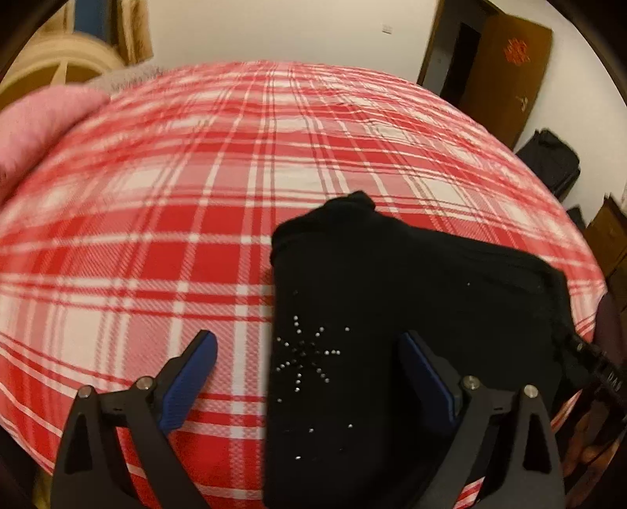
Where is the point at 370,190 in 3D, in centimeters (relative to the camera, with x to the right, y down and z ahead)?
(6.1, -7.3, 21.6)

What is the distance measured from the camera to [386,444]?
3.03 inches

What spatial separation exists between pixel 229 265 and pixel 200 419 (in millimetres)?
95

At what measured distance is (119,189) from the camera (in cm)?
18.1

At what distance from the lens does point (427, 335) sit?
10.6 cm

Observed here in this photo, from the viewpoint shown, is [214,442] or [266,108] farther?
[266,108]

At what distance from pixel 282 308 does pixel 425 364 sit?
6.8 cm

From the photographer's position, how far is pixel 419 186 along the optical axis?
231 mm

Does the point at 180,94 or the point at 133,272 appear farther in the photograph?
the point at 180,94

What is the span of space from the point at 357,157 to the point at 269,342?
0.750ft

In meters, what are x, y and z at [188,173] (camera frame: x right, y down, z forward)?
(-0.116, -0.093, 0.202)

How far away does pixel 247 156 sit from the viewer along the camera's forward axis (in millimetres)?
232

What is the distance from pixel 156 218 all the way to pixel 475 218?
30.9cm

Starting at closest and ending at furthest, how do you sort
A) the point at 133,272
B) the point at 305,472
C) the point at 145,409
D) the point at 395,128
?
the point at 145,409 → the point at 305,472 → the point at 133,272 → the point at 395,128

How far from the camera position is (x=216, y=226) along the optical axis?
0.546 ft

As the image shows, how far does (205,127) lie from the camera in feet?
0.901

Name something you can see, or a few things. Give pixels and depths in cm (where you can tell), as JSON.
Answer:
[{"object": "dark bag", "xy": [549, 160]}, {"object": "black pants", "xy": [392, 282], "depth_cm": 11.7}, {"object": "red-and-white plaid bedspread", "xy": [195, 195], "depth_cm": 18.4}, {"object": "brown door", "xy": [505, 66]}, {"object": "pink pillow", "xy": [42, 121]}]

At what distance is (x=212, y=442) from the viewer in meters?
0.087
